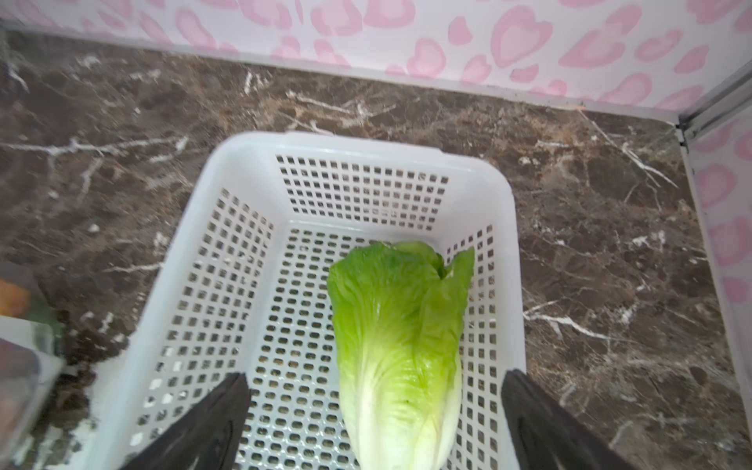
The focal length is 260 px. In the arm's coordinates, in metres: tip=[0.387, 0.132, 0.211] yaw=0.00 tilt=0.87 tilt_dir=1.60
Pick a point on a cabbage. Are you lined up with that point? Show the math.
Cabbage: at (398, 345)
Going straight down, the gripper lands at: (376, 370)
Error right in the picture ≈ 0.016 m
Error up in the picture ≈ 0.015 m
Picture right, in the arm's axes = (cos(yaw), sin(yaw)) = (cos(0.00), sin(0.00)) = (1.000, 0.000)
Picture up, in the arm's axes = (-sin(yaw), cos(yaw)) = (0.000, 1.000)
Move = error right × picture right + error up × picture up = 0.016 × (1.000, 0.000) + 0.015 × (0.000, 1.000) = (0.016, 0.015) m
Target = tip + move = (0.387, 0.132) + (0.016, 0.015) = (0.403, 0.147) m
Length of the move = √(0.016² + 0.015²) = 0.022 m
Lined up (within 0.02 m)? 0.022 ≥ 0.02, so no
